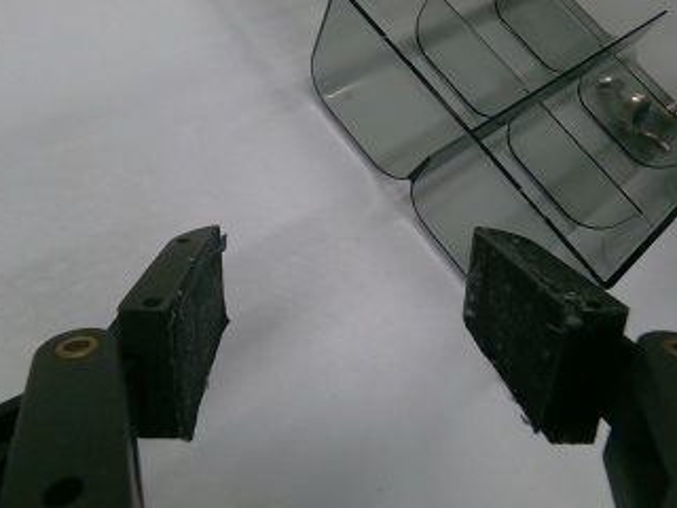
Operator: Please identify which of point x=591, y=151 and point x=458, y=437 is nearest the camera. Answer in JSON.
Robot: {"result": "point x=458, y=437"}
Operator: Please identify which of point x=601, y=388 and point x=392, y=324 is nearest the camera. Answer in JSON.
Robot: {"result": "point x=601, y=388"}
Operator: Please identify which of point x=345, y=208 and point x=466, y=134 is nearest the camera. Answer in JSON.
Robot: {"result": "point x=466, y=134"}
